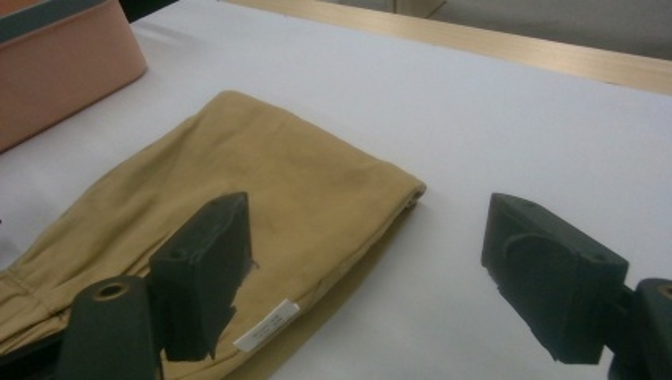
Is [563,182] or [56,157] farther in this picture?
[56,157]

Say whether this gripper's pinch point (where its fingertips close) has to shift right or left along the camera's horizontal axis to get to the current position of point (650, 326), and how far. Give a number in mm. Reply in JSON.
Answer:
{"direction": "right", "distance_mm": 42}

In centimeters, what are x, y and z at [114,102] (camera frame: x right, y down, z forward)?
(-21.5, -8.6, 33.4)

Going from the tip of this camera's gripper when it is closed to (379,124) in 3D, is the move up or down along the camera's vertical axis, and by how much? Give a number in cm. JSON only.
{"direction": "up", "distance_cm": 5.8}

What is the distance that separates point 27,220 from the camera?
0.779 feet

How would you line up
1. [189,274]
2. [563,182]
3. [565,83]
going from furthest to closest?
1. [565,83]
2. [563,182]
3. [189,274]

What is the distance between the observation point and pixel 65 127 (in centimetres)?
31.3

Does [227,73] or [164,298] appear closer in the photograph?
[164,298]

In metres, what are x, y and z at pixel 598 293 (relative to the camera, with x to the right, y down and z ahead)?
(0.050, 0.020, 0.065)

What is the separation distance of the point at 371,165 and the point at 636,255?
0.475 feet

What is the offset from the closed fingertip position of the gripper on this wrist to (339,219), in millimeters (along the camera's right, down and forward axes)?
(-6, 9, 68)

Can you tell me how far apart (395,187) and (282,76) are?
0.200 metres

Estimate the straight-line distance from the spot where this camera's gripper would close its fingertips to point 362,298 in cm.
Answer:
8.0

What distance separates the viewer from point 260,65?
352 mm

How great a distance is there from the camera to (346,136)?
26.2 cm

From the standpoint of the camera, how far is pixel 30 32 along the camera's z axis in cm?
27.3

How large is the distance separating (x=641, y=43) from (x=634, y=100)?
1.822 meters

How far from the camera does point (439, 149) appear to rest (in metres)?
0.243

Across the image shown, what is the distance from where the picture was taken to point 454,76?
30.3cm

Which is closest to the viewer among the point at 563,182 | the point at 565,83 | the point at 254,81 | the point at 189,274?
the point at 189,274

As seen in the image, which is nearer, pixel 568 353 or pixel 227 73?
pixel 568 353

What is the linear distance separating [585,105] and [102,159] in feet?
1.244

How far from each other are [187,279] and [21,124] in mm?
343

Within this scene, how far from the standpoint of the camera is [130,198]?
0.673 ft

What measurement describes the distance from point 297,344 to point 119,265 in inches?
3.93

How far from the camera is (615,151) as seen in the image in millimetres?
225

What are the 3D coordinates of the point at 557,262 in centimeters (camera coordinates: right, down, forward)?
(4.5, 1.5, 7.0)
